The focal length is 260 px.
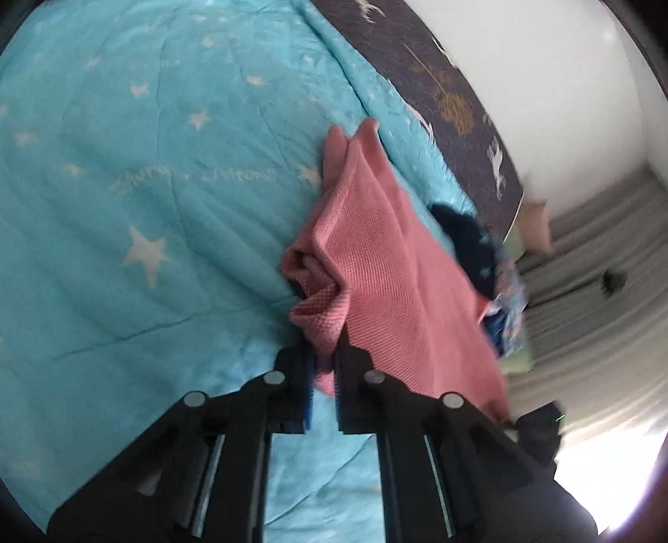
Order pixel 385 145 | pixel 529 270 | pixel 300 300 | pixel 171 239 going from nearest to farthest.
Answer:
pixel 171 239 < pixel 300 300 < pixel 385 145 < pixel 529 270

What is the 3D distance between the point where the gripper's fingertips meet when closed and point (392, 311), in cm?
4.0

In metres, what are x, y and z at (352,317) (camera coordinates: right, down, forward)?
(0.014, 0.026, 0.124)

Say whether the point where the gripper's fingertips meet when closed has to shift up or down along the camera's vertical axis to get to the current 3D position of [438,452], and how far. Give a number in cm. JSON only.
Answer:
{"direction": "down", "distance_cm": 1.8}

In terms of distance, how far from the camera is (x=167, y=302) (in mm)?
84

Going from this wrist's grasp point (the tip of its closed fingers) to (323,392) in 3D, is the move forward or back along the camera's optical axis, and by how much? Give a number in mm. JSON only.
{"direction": "back", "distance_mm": 21}

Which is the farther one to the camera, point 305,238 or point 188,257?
point 305,238

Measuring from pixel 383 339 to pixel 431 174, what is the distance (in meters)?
0.706

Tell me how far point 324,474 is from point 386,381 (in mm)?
59

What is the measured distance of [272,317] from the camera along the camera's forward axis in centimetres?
11.1

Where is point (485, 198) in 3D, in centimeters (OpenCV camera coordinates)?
(72.3, -29.4, 95.8)

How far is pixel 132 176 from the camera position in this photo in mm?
98

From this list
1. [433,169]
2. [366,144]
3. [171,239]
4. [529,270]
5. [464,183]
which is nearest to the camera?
[171,239]

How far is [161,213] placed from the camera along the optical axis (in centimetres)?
9.7

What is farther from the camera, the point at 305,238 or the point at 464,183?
the point at 464,183

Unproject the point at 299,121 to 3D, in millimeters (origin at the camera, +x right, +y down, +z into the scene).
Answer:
(-23, -138, 220)

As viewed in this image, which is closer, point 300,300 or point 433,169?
point 300,300

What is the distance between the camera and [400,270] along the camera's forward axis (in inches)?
6.07

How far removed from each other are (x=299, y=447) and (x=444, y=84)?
1.150 m

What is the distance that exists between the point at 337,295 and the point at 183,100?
201 millimetres

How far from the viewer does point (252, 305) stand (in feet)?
0.350

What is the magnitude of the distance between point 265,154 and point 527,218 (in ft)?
5.010

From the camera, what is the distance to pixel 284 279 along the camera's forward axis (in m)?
0.123

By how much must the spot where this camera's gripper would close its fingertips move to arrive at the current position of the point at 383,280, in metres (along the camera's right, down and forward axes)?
(0.035, -0.026, 0.014)

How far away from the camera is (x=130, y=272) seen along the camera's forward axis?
0.079 metres

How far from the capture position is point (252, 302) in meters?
0.107
